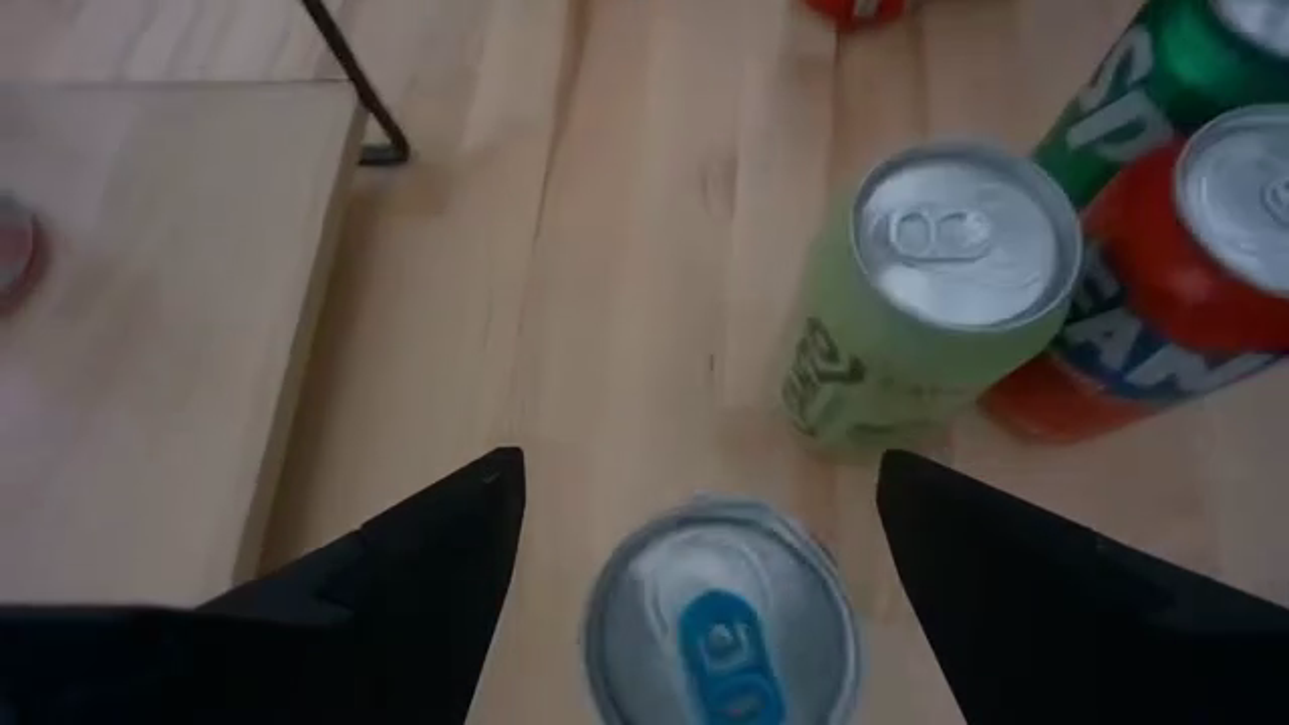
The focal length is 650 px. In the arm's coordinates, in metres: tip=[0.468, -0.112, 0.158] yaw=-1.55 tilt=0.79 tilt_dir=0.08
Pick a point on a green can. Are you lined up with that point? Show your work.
Green can: at (947, 252)
Where the gripper would land if lowered vertically: (707, 510)
Offset right in the image ≈ 0.058 m
Offset up in the image ≈ 0.061 m
Image right, in the arm's axes = (cos(yaw), sin(yaw)) = (cos(-1.55), sin(-1.55)) = (0.021, -1.000)
Image up, in the arm's axes = (-sin(yaw), cos(yaw)) = (1.000, 0.021)
Move = offset right × image right + offset up × image up = 0.058 × (0.021, -1.000) + 0.061 × (1.000, 0.021) = (0.062, -0.057) m
Target = tip + move = (0.468, -0.112) + (0.062, -0.057) = (0.530, -0.169) m
Length of the move = √(0.062² + (-0.057)²) = 0.084 m
Lined up (within 0.02 m)? 0.084 ≥ 0.02, so no
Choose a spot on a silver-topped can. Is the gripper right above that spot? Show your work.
Silver-topped can: at (718, 633)
Where the gripper would land if lowered vertically: (707, 510)
Offset right in the image ≈ 0.001 m
Offset up in the image ≈ -0.023 m
Image right, in the arm's axes = (cos(yaw), sin(yaw)) = (cos(-1.55), sin(-1.55)) = (0.021, -1.000)
Image up, in the arm's axes = (-sin(yaw), cos(yaw)) = (1.000, 0.021)
Move = offset right × image right + offset up × image up = 0.001 × (0.021, -1.000) + (-0.023) × (1.000, 0.021) = (-0.023, -0.001) m
Target = tip + move = (0.468, -0.112) + (-0.023, -0.001) = (0.445, -0.113) m
Length of the move = √((-0.023)² + (-0.001)²) = 0.023 m
Lined up (within 0.02 m)? 0.023 ≥ 0.02, so no
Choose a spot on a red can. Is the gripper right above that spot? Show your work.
Red can: at (1175, 329)
Where the gripper would land if lowered vertically: (707, 510)
Offset right in the image ≈ 0.120 m
Offset up in the image ≈ 0.050 m
Image right, in the arm's axes = (cos(yaw), sin(yaw)) = (cos(-1.55), sin(-1.55)) = (0.021, -1.000)
Image up, in the arm's axes = (-sin(yaw), cos(yaw)) = (1.000, 0.021)
Move = offset right × image right + offset up × image up = 0.120 × (0.021, -1.000) + 0.050 × (1.000, 0.021) = (0.053, -0.119) m
Target = tip + move = (0.468, -0.112) + (0.053, -0.119) = (0.521, -0.231) m
Length of the move = √(0.053² + (-0.119)²) = 0.130 m
Lined up (within 0.02 m)? 0.130 ≥ 0.02, so no
